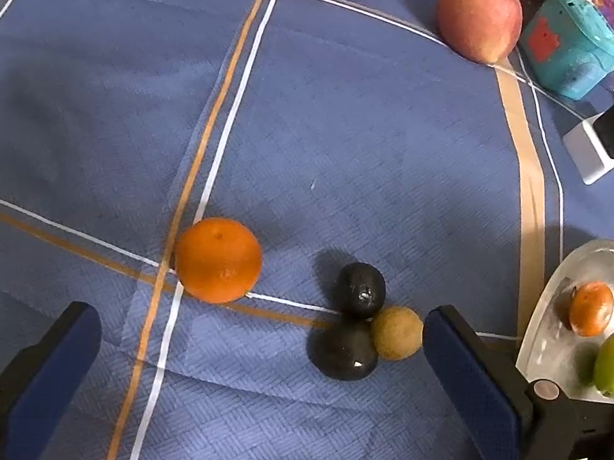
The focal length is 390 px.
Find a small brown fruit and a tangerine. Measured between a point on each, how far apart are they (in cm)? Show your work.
Small brown fruit: at (398, 333), depth: about 15.4 cm
Tangerine: at (219, 260), depth: about 15.1 cm
Difference in the image plane: about 8.4 cm
Depth difference = 15.4 - 15.1 = 0.3 cm
Distance = sqrt(difference in the image plane^2 + depth difference^2) = sqrt(8.4^2 + 0.3^2) = 8.4 cm
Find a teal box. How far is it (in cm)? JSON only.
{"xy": [571, 44], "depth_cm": 23.7}
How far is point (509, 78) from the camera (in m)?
0.273
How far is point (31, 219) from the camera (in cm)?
17.0
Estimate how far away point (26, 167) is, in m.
0.181
